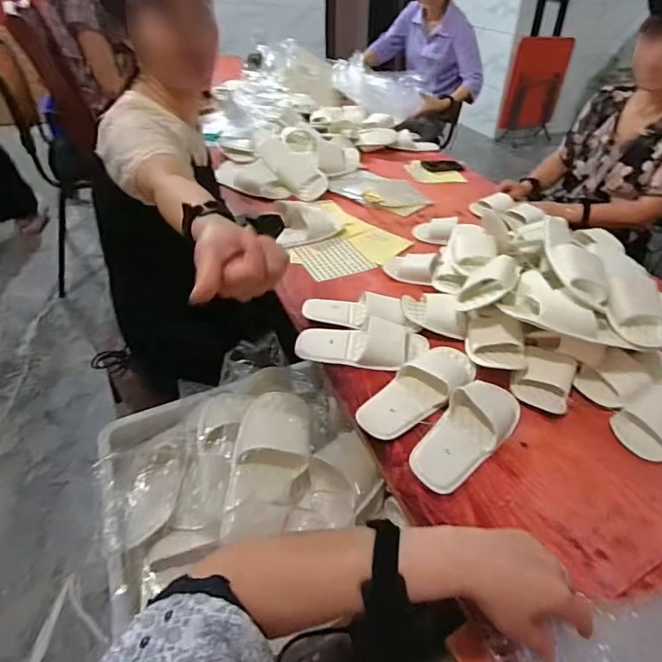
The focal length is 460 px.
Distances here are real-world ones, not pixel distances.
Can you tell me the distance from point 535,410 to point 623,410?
14.8 cm

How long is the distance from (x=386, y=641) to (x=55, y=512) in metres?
0.875

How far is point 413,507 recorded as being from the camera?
612mm

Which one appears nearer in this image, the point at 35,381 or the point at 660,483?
the point at 660,483

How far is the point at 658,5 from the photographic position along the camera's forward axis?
105.2cm

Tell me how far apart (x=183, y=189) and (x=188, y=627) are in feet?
1.608

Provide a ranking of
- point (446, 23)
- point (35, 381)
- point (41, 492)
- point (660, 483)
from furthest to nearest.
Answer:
point (446, 23)
point (35, 381)
point (41, 492)
point (660, 483)

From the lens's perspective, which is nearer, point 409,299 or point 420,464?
point 420,464

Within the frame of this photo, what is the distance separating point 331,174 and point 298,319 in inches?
28.99

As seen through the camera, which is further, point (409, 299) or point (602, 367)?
point (409, 299)

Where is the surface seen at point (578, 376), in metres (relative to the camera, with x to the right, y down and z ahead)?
(0.462, 0.084, 0.784)

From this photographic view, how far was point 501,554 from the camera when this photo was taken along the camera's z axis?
38.9 cm

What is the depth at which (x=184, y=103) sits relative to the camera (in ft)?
3.019

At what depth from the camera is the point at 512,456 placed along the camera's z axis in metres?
0.662

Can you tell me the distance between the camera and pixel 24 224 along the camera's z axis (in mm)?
2213

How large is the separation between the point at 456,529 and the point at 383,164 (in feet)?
5.284

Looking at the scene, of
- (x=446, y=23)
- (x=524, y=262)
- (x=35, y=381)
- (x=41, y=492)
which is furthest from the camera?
(x=446, y=23)

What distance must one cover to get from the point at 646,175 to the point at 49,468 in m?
1.893

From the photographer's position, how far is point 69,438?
55.11 inches

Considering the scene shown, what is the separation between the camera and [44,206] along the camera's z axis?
2248 millimetres

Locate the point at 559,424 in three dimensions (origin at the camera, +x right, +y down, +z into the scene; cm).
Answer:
(38.1, 15.3, 70.9)

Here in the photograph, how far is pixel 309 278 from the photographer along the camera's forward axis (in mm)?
1050

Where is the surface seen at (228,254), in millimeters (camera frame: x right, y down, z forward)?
(-84, -69, 416)
